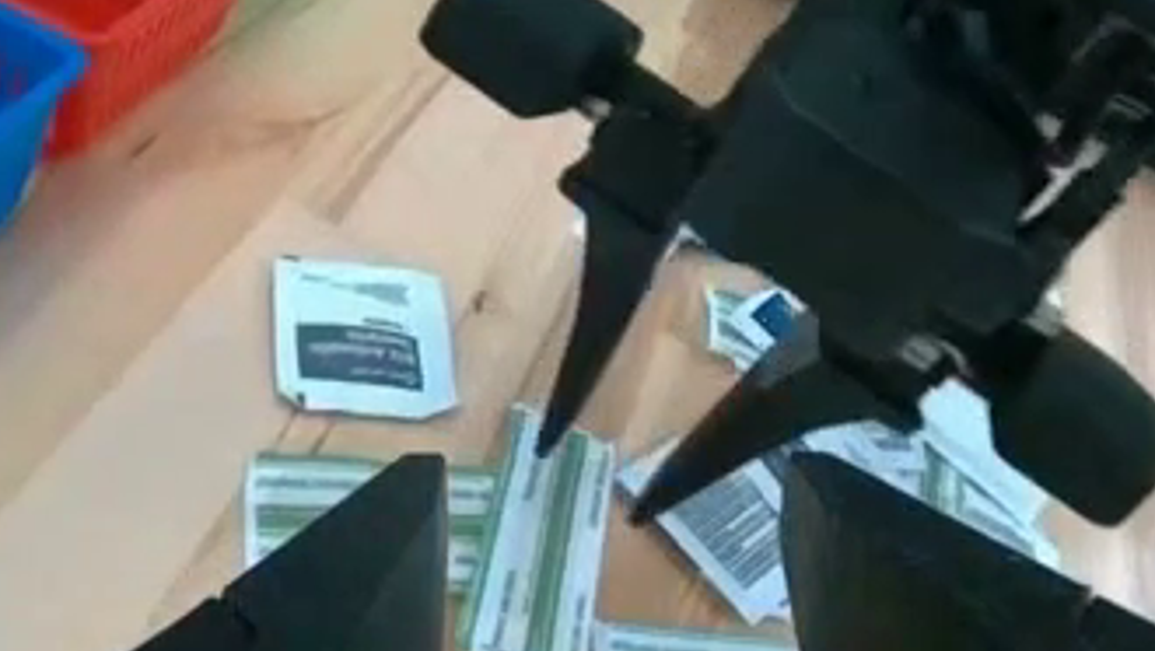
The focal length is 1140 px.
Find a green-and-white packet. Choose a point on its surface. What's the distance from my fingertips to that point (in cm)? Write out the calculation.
Where the fingertips would meet: pixel (623, 513), depth ≈ 11.0 cm
Green-and-white packet: pixel (530, 600), depth ≈ 29.6 cm
Ahead = object depth - fingertip depth = 29.6 - 11.0 = 18.6 cm
Right of the fingertips ≈ -0.7 cm
Down from the fingertips ≈ 5.5 cm
Distance = √(ahead² + right² + down²) = √(18.6² + (-0.7)² + 5.5²) = 19.4 cm
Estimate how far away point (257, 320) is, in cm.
33.1
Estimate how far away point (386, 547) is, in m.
0.083
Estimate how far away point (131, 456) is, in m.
0.289
